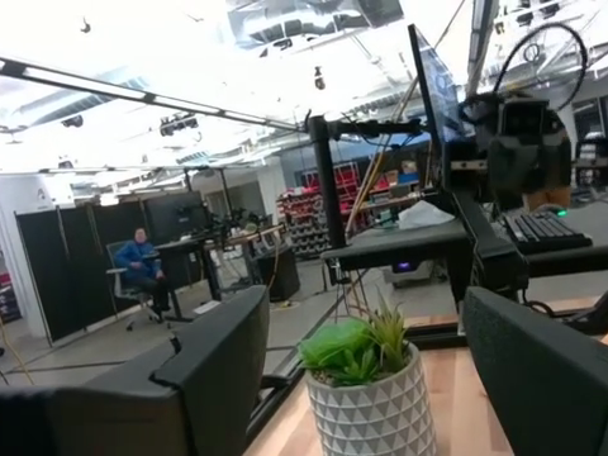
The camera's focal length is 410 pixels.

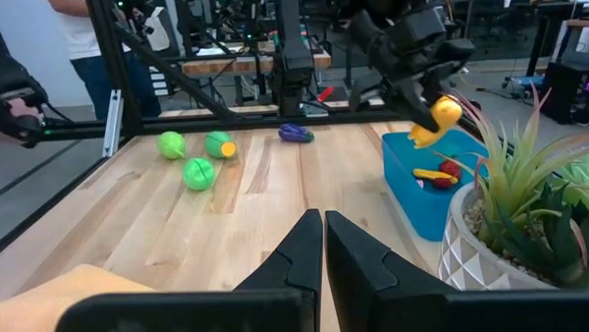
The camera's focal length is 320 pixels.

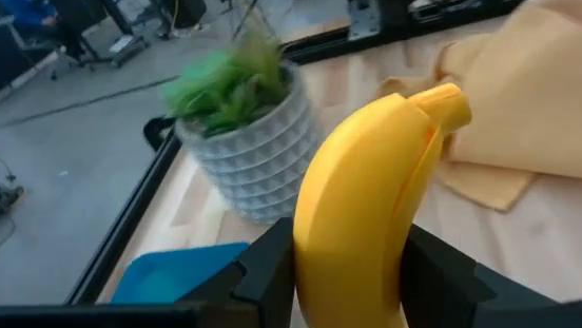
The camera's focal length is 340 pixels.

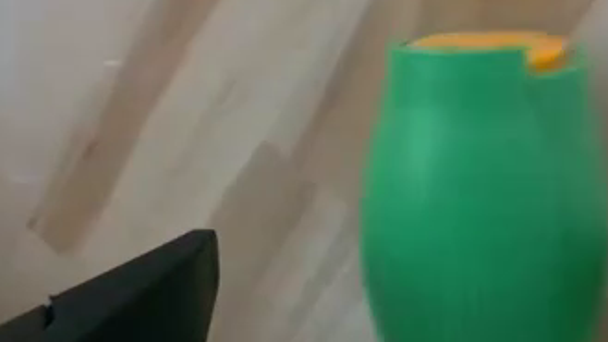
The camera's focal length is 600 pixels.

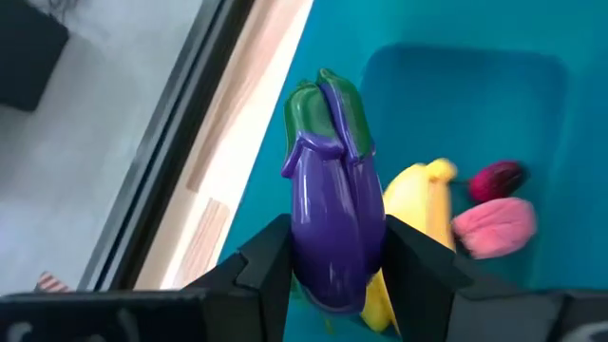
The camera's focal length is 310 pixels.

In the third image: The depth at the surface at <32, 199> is 2.46 m.
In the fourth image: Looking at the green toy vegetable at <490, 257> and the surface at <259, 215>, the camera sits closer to the green toy vegetable at <490, 257>.
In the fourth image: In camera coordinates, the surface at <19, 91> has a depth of 0.17 m.
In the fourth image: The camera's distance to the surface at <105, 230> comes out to 0.17 m.
